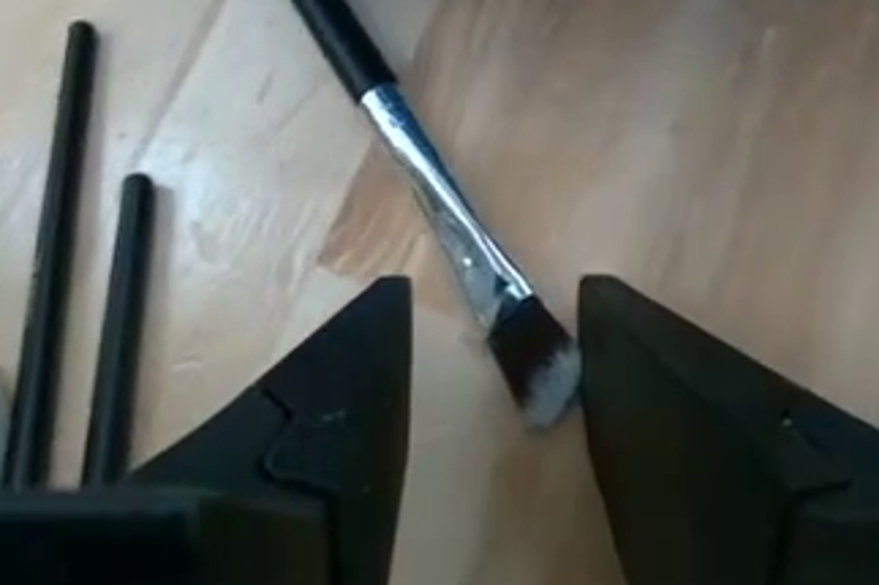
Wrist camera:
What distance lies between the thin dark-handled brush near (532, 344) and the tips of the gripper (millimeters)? 12
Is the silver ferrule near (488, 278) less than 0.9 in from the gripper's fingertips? Yes.
